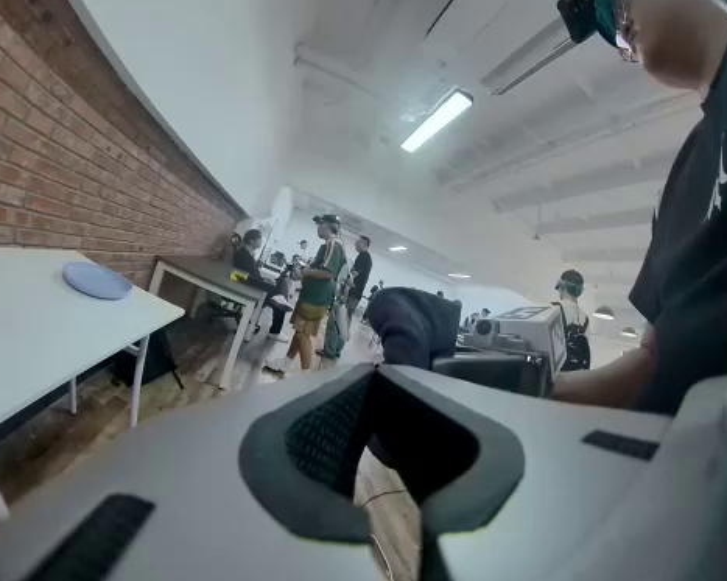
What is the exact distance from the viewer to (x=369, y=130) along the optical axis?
2.778 metres

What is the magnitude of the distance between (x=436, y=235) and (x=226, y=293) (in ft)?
11.219

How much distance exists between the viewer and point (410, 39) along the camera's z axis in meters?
1.192

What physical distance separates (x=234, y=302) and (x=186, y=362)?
1626 mm

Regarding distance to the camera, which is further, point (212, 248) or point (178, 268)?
point (212, 248)

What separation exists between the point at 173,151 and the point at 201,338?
180.7 cm

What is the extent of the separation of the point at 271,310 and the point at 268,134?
231.1cm

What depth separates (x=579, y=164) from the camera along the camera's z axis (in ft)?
6.938

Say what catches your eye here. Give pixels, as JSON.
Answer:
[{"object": "plate", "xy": [97, 279]}]

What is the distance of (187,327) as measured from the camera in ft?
7.278

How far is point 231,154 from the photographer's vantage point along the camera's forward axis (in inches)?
59.88

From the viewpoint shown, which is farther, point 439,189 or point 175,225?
point 439,189

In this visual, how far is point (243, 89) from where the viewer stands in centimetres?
111.3

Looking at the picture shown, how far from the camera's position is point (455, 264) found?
4210 millimetres

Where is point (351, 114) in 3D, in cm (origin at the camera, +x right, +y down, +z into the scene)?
(-18.3, -226.7, 253.8)

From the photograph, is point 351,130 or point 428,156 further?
point 428,156

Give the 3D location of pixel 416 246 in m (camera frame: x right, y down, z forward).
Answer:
(0.945, -0.770, 4.074)

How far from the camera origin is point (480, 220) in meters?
3.996
